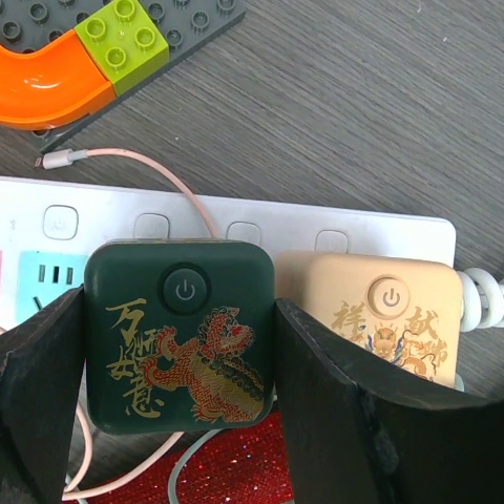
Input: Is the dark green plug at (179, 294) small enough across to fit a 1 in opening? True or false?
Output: false
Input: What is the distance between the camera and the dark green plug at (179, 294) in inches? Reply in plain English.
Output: 5.1 in from the camera.
